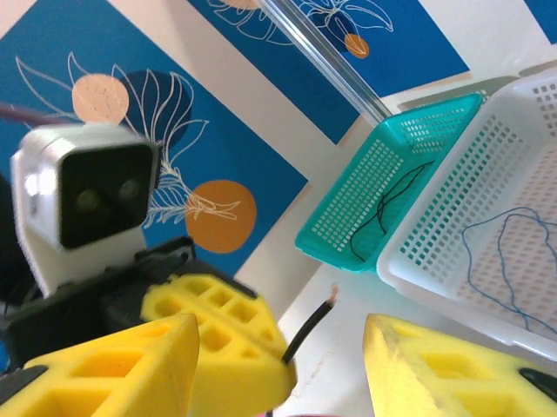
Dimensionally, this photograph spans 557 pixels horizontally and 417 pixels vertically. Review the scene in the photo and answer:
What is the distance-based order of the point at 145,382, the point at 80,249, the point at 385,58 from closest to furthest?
the point at 145,382
the point at 80,249
the point at 385,58

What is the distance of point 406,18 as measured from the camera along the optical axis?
55.0 centimetres

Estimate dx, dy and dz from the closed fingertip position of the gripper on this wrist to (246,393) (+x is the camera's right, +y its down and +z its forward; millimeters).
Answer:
(-12, 31, 24)

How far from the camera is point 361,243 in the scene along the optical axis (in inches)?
27.23

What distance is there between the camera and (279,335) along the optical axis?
134 mm

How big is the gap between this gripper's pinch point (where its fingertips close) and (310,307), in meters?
0.632

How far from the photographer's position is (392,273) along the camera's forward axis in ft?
1.433

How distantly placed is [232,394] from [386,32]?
652mm

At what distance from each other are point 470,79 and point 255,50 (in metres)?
0.422

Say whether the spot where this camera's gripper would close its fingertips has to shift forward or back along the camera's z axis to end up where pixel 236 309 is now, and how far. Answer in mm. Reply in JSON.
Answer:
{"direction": "forward", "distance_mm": 50}

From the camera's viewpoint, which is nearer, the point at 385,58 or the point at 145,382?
the point at 145,382

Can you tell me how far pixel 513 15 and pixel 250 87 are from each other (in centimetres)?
47.0

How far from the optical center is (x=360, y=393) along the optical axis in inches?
18.70

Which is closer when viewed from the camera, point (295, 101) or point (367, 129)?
point (295, 101)

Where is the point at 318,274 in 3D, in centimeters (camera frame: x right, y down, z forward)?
(9.3, 14.5, 75.8)

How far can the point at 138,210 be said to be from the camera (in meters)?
0.153

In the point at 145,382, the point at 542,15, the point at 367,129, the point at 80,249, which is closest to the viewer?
the point at 145,382

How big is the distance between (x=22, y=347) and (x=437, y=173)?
1.611ft

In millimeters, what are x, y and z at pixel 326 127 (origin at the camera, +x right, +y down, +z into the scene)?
(117, -190, 799)

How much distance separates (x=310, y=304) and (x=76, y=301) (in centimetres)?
61.1

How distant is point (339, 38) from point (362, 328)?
57.0cm

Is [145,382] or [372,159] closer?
[145,382]

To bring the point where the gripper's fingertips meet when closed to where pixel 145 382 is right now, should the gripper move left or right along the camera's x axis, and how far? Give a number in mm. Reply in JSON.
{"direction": "left", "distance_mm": 25}

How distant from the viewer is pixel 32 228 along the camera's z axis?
133 millimetres

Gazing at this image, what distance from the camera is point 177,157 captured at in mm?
708

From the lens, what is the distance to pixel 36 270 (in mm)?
143

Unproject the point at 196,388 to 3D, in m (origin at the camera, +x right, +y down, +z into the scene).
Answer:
(-0.027, 0.060, 0.113)
